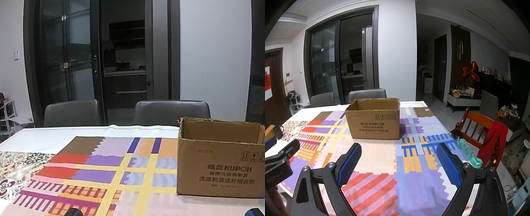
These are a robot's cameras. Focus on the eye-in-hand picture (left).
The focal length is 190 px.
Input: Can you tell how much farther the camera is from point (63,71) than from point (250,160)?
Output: around 157 cm
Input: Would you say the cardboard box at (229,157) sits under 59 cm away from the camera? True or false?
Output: true
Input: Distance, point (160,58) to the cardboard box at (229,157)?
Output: around 146 cm
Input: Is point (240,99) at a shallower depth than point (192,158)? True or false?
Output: false
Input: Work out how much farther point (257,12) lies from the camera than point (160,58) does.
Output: around 118 cm
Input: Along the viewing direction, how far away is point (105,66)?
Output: around 410 cm
